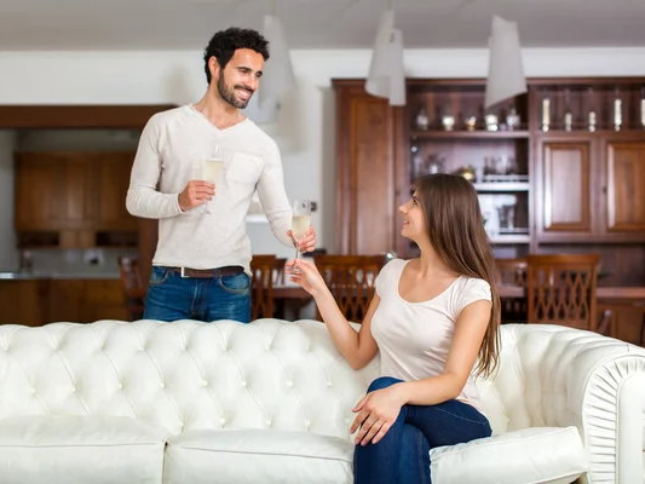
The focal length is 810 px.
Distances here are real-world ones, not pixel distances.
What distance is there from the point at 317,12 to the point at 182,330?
348 centimetres

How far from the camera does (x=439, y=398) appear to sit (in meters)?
1.94

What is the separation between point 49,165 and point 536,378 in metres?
7.16

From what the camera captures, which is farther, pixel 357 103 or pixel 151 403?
pixel 357 103

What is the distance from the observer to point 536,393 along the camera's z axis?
2.32 metres

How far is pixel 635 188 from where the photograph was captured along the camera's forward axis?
6.20 m

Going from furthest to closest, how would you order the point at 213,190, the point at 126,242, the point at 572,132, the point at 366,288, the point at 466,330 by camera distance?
the point at 126,242, the point at 572,132, the point at 366,288, the point at 213,190, the point at 466,330

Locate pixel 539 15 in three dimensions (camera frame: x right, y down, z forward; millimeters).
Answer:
(1460, -1529, 5475)

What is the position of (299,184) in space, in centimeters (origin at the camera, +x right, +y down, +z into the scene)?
(-19, -46, 652)

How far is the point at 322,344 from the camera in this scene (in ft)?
8.08

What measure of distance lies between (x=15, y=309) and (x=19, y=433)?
5910mm

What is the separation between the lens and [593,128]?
20.6ft

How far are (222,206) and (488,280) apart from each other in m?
0.90

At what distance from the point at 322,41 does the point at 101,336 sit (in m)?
4.20

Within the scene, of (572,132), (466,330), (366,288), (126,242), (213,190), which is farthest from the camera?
(126,242)

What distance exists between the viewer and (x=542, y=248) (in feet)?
20.9

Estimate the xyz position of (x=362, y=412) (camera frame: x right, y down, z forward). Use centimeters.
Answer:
(9, 39, 188)

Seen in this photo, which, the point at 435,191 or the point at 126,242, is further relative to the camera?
the point at 126,242

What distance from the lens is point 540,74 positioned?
21.2ft

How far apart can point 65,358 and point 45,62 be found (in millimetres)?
4727

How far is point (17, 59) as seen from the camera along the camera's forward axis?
6.55 meters

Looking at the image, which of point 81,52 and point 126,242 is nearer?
point 81,52

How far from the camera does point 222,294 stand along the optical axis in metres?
2.60
